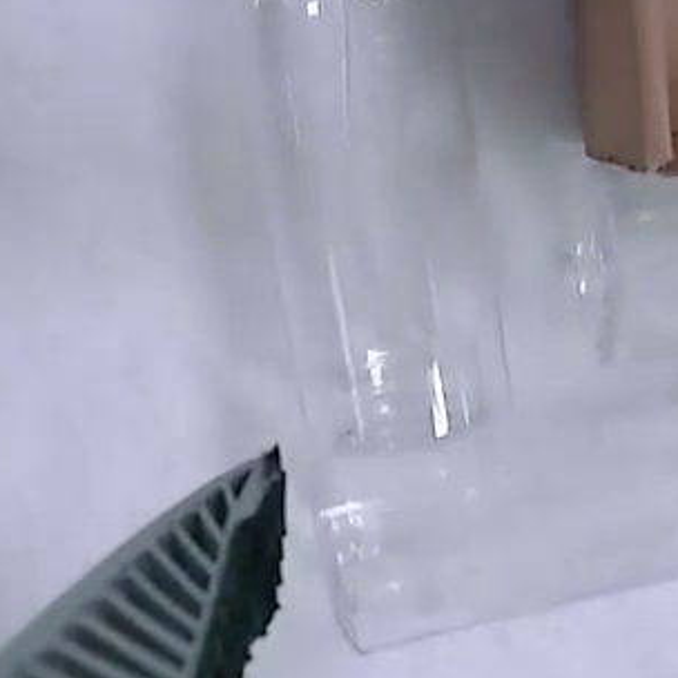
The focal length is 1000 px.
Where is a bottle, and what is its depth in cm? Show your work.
Location: (364, 157)
Edge pixels: (266, 134), (464, 101)
Apparent size = √((464 - 266)² + (134 - 101)²) = 201 px
Physical size ≈ 4.2 cm
Depth = focal length × physical size / apparent size = 1000 × 4.2 / 201 = 20.9 cm
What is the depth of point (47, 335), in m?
0.221
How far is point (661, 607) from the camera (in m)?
0.231
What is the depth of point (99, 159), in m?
0.213
